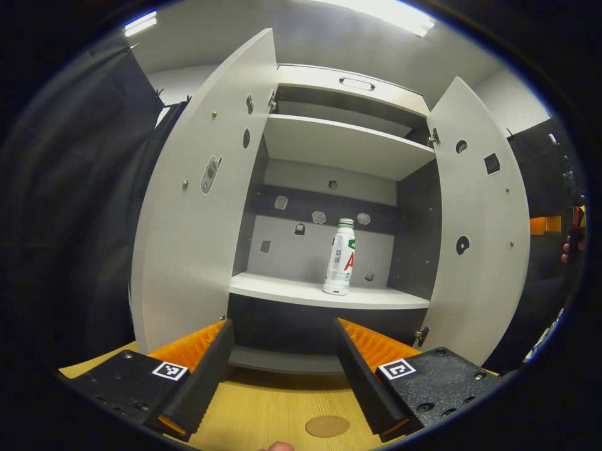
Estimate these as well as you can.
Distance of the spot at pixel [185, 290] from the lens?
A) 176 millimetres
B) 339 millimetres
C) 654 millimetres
A
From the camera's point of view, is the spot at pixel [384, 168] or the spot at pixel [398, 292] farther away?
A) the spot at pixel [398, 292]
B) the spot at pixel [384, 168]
B
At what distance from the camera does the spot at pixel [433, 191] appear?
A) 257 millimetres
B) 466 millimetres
B
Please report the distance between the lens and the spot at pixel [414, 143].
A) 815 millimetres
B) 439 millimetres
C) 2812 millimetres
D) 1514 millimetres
B
